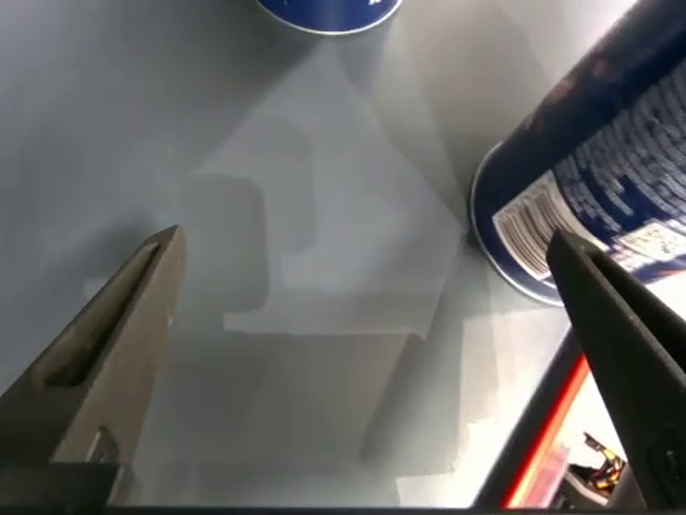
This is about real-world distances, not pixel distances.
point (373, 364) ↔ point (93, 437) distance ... 83 millimetres
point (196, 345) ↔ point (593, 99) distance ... 120 millimetres
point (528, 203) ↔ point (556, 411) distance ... 66 millimetres
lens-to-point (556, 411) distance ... 146 millimetres
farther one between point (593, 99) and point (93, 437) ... Point (593, 99)
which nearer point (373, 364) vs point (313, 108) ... Point (373, 364)
